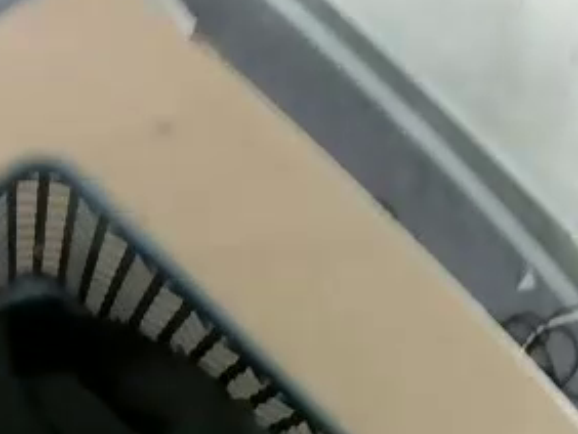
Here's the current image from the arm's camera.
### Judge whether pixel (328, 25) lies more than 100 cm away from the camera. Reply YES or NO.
YES.

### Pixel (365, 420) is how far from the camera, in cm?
44.8 cm.

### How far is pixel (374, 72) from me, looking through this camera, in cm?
174.7 cm.

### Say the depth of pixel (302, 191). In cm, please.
50.2 cm.

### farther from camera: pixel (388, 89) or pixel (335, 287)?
Pixel (388, 89).

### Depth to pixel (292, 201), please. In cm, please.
49.6 cm.

